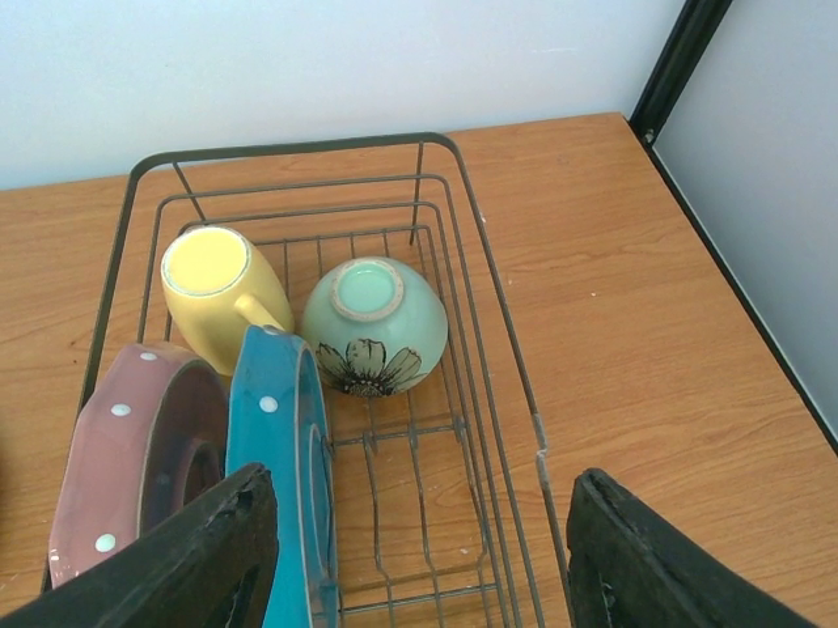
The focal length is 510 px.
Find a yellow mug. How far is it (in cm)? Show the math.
Location: (223, 288)
Endpoints: (178, 325), (266, 261)
Size in pixels = sqrt((266 - 178)^2 + (325 - 261)^2) = 109 px
True size: about 7.0 cm
Distance from the camera = focal length * true size / size in pixels = 510 * 7.0 / 109 = 32.8 cm
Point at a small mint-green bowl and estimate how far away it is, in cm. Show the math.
Location: (373, 327)
Endpoints: (345, 263), (405, 390)
Size in pixels = sqrt((405 - 345)^2 + (390 - 263)^2) = 140 px
True size: about 10.4 cm
Distance from the camera = focal length * true size / size in pixels = 510 * 10.4 / 140 = 37.9 cm
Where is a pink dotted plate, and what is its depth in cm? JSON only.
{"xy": [149, 437], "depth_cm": 21.4}
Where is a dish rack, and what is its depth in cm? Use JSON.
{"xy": [435, 550], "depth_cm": 35.8}
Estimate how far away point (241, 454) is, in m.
0.196
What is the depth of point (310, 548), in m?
0.214
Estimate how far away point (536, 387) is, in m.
0.425
